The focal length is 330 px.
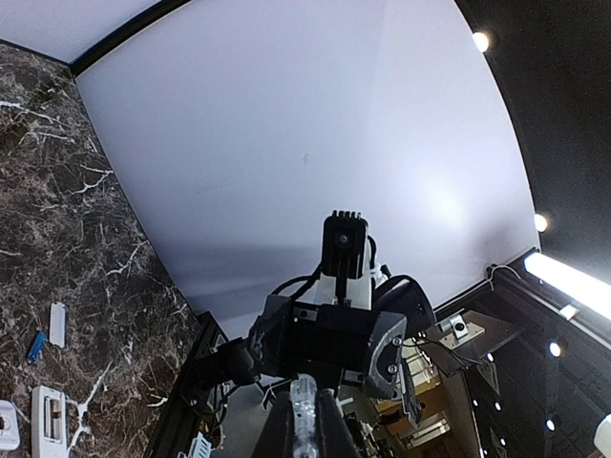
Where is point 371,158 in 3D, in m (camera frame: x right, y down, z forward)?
(0.172, -0.165, 0.733)

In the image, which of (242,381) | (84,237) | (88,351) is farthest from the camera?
(242,381)

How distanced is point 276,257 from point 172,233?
10.19 inches

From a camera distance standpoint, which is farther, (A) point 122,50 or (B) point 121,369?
(A) point 122,50

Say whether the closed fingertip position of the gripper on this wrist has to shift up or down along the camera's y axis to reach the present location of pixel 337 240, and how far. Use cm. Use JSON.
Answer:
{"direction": "up", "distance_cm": 4.5}

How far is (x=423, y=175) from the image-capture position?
74.3cm

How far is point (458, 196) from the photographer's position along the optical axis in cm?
75.7

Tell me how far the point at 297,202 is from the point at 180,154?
296 mm

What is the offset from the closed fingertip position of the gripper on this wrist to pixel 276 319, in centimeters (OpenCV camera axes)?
(-1.7, 0.8, 13.1)

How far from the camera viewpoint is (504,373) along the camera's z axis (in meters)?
3.71

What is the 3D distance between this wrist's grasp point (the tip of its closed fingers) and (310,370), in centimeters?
16.1

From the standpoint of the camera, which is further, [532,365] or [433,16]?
[532,365]

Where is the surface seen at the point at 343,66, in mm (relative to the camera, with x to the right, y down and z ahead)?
(105, -377, 684)

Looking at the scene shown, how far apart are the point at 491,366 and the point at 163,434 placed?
503.4 cm

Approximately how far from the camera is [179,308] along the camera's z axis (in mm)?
664

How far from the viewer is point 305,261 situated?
781 mm

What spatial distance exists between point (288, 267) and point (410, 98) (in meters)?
0.50

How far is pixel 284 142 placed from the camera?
71.9cm

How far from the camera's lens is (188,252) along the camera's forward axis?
2.505 ft

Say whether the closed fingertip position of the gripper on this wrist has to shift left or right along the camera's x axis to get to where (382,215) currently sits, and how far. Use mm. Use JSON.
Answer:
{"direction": "right", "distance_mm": 200}

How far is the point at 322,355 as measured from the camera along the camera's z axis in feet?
0.82

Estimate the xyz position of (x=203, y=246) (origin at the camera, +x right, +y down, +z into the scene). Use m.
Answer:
(-0.223, 0.039, 0.762)

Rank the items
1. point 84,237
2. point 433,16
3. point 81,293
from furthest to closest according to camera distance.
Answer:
1. point 433,16
2. point 84,237
3. point 81,293

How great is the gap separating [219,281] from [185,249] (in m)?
0.11

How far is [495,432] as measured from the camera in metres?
3.78

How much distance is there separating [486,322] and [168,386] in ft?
2.57

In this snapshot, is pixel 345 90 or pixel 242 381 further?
pixel 345 90
